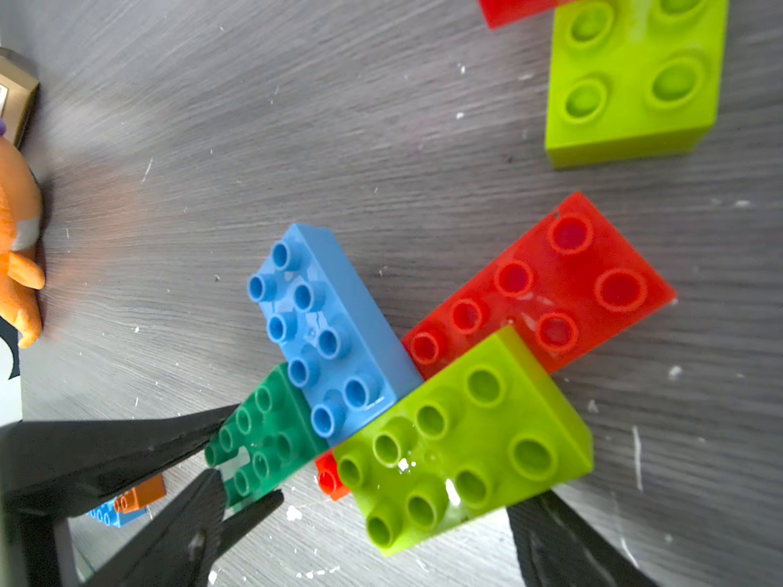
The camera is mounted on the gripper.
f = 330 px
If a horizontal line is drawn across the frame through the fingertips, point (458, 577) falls below it.
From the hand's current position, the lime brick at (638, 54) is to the right.
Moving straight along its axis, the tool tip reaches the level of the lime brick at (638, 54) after 0.03 meters.
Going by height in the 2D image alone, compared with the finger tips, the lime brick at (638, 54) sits higher.
